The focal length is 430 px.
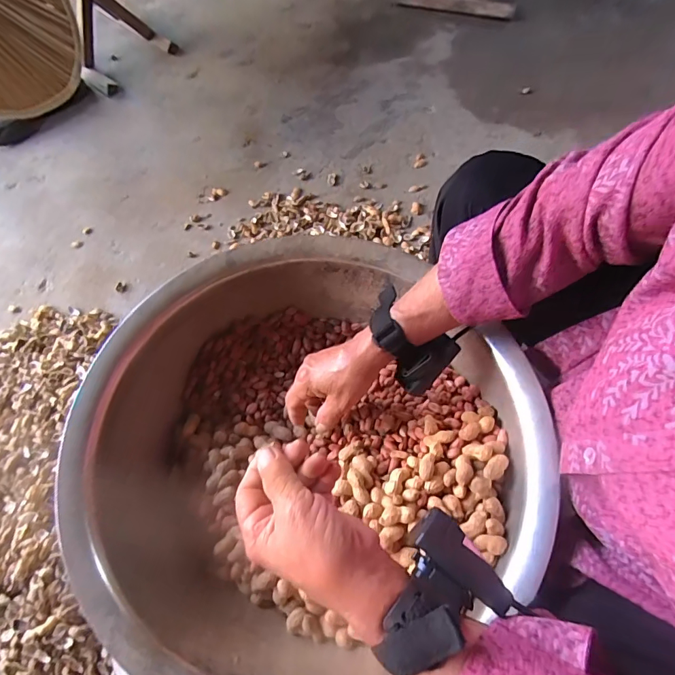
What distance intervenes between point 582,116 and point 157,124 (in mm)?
908

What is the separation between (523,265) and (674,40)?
895 millimetres

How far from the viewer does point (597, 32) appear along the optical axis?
34.83 inches

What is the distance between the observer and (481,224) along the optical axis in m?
0.363

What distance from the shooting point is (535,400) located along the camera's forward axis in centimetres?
41.0

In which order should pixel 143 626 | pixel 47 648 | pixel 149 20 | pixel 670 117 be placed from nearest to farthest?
1. pixel 670 117
2. pixel 143 626
3. pixel 47 648
4. pixel 149 20

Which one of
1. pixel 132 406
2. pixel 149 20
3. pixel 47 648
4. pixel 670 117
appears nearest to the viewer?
pixel 670 117

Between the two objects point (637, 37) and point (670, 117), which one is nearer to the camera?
point (670, 117)

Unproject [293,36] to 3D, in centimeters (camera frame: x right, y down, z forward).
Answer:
(-10.2, -68.8, 103.5)

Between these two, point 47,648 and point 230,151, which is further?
point 230,151

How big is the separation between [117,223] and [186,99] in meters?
0.356

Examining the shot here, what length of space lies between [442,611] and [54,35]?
107.4 cm

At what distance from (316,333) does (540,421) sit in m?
0.275

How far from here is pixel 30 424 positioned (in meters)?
0.686

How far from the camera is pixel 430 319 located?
392 mm

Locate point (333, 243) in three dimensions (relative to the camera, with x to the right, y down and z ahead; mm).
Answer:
(-5, -103, 482)

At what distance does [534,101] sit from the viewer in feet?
2.895

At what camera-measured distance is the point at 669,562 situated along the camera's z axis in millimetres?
236

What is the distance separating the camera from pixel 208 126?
100.4 cm

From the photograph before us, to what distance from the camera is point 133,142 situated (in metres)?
1.003

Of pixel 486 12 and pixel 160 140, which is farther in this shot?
pixel 160 140

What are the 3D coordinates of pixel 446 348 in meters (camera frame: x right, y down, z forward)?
(0.105, 0.012, 0.413)

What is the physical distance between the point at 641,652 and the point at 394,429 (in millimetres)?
266
